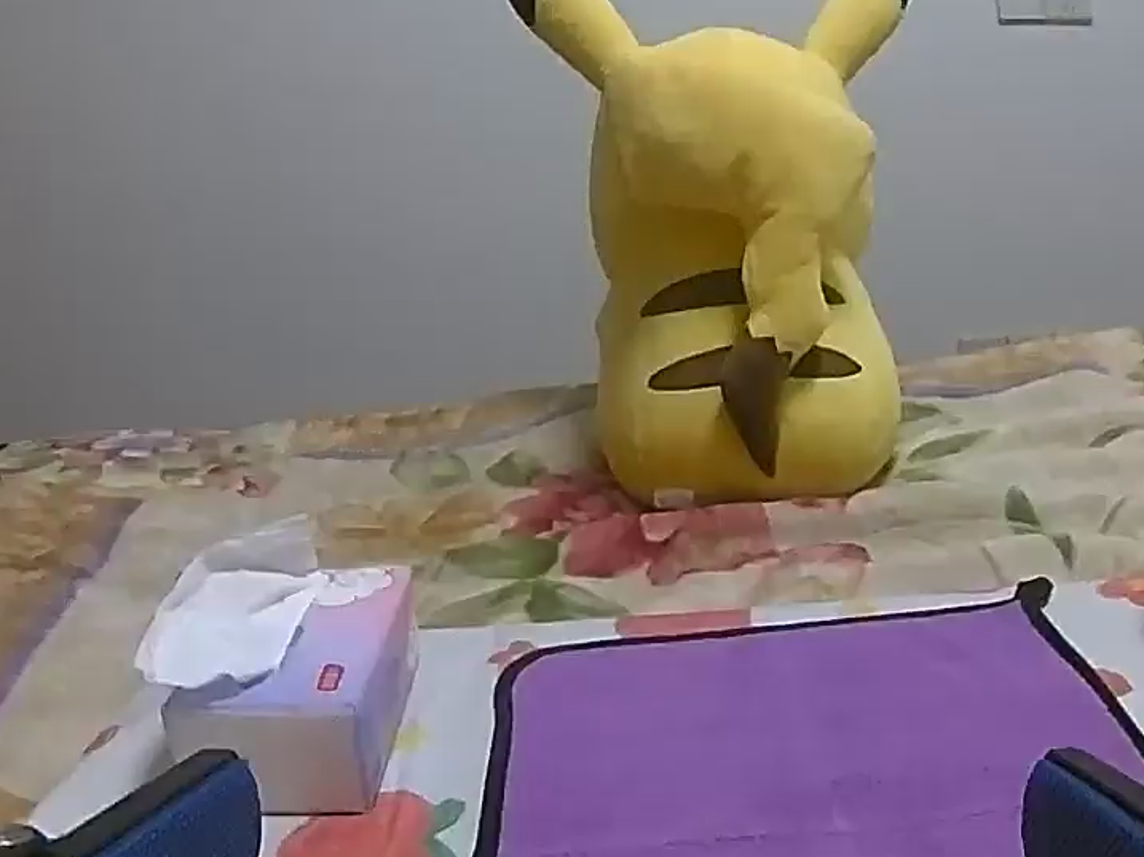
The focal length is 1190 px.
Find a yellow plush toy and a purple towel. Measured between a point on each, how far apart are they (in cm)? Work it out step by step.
Yellow plush toy: pixel (744, 244), depth ≈ 83.8 cm
Purple towel: pixel (800, 787), depth ≈ 48.8 cm
Offset across the image ≈ 30.0 cm
Depth offset = 83.8 - 48.8 = 35.0 cm
Straight-line distance = √(offset across the image² + depth offset²) = √(30.0² + 35.0²) = 46.1 cm
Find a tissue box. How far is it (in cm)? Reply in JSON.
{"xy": [297, 699], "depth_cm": 47.9}
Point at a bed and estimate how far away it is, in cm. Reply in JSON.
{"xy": [959, 532], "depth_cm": 79.3}
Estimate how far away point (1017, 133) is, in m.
1.813
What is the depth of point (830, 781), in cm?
49.3
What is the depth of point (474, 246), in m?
1.819
